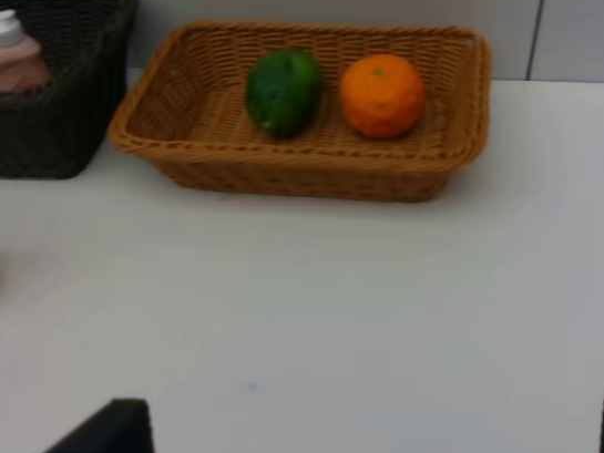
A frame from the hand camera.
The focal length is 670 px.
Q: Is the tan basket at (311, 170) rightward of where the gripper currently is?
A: no
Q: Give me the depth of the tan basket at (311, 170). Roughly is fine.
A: 520 mm from the camera.
